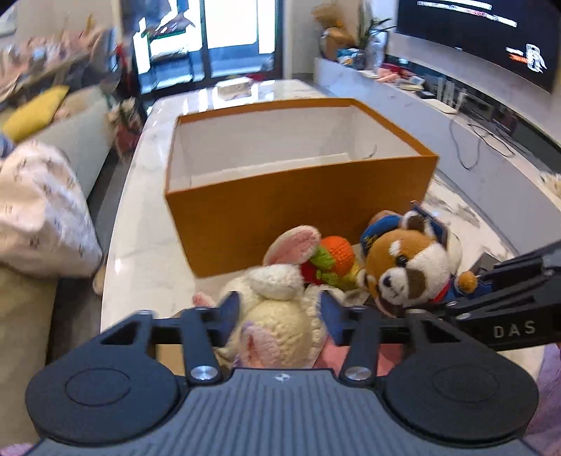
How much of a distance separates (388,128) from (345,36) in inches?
87.78

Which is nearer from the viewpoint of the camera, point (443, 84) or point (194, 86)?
point (443, 84)

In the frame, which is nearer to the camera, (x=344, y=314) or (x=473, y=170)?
(x=344, y=314)

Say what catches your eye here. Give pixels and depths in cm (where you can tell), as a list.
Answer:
- panda [407,267]: 15.9 cm
- orange box [298,207]: 25.6 cm
- cream knitted bunny [277,316]

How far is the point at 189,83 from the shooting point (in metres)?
2.21

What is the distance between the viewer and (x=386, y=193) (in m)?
0.28

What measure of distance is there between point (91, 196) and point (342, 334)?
55.38 inches

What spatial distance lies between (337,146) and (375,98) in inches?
60.30

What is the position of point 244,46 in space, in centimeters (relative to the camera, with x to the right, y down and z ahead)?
(-42.2, -211.0, 239.0)

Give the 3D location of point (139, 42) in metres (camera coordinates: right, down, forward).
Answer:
(-1.444, -1.945, 1.825)

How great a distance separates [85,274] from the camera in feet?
2.14

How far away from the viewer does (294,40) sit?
2250 millimetres

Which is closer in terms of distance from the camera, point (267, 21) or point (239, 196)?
point (239, 196)

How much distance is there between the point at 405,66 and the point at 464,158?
1002 millimetres

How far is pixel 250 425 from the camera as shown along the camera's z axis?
0.141 ft

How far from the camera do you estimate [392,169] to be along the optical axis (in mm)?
257

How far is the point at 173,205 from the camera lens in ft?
0.72

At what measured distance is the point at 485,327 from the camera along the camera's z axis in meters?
0.10
